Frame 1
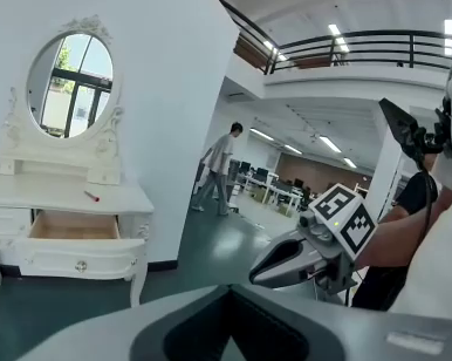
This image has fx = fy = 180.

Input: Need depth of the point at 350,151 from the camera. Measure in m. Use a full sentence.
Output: From the lens, the point at 350,151 is about 4.39 meters away.
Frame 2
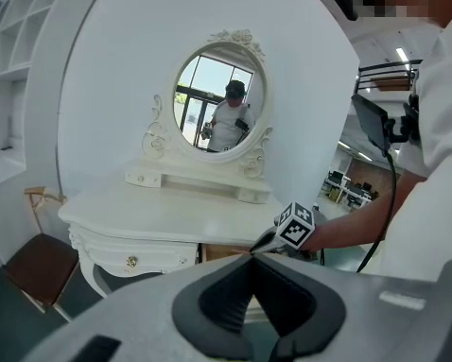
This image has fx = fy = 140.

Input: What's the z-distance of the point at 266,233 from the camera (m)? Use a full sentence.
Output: The distance from the camera to the point at 266,233 is 0.38 meters.
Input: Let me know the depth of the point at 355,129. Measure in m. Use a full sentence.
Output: The camera sees the point at 355,129 at a depth of 3.14 meters.
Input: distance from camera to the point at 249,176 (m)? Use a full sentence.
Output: The point at 249,176 lies at roughly 0.81 meters from the camera.
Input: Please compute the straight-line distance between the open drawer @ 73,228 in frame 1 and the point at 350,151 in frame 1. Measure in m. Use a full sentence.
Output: The distance from the open drawer @ 73,228 in frame 1 to the point at 350,151 in frame 1 is 5.72 meters.
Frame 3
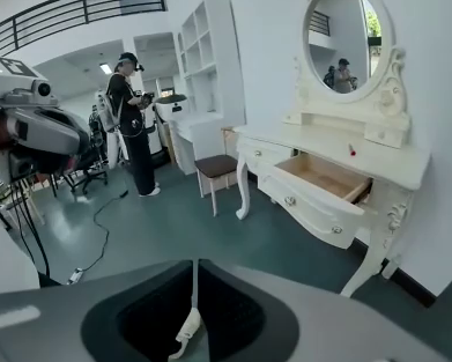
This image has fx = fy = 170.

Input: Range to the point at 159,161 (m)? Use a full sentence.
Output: The estimated depth of the point at 159,161 from the camera is 2.60 meters.
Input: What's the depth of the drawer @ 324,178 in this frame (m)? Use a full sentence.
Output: The drawer @ 324,178 sits 0.75 meters from the camera.
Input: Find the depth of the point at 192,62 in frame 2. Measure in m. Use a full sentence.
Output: In camera coordinates, the point at 192,62 in frame 2 has a depth of 0.60 meters.
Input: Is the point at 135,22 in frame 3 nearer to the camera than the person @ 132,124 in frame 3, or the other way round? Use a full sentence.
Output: Between the person @ 132,124 in frame 3 and the point at 135,22 in frame 3, the one closer to the camera is the person @ 132,124 in frame 3.
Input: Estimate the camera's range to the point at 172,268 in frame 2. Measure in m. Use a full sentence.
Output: The point at 172,268 in frame 2 appears at a camera distance of 0.43 meters.
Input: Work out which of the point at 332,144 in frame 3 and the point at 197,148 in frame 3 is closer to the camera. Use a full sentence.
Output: Between the point at 197,148 in frame 3 and the point at 332,144 in frame 3, the nearer to the camera turns out to be the point at 332,144 in frame 3.
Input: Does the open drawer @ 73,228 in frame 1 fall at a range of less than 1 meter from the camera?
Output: yes
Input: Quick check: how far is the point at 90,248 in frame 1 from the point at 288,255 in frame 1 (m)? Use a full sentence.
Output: The direct distance between the point at 90,248 in frame 1 and the point at 288,255 in frame 1 works out to 0.54 meters.
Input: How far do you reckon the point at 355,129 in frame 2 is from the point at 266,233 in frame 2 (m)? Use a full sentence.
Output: The direct distance between the point at 355,129 in frame 2 and the point at 266,233 in frame 2 works out to 4.94 meters.
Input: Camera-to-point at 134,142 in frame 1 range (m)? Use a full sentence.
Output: The point at 134,142 in frame 1 appears at a camera distance of 1.04 meters.
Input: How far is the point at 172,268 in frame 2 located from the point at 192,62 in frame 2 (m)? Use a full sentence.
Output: The real-world distance between the point at 172,268 in frame 2 and the point at 192,62 in frame 2 is approximately 0.89 meters.
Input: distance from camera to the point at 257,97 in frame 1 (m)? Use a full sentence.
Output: Measured from the camera, the point at 257,97 in frame 1 is 3.95 meters away.
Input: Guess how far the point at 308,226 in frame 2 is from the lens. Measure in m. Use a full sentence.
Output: The point at 308,226 in frame 2 sits 0.26 meters from the camera.
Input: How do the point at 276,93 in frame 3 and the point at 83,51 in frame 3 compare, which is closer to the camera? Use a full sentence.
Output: Of the point at 276,93 in frame 3 and the point at 83,51 in frame 3, the camera is closer to the point at 276,93 in frame 3.
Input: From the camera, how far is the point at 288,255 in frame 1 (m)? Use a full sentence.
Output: In camera coordinates, the point at 288,255 in frame 1 has a depth of 0.27 meters.
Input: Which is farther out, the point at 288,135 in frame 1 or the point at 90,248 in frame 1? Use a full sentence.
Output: Measured from the camera, the farther of the point at 288,135 in frame 1 and the point at 90,248 in frame 1 is the point at 288,135 in frame 1.
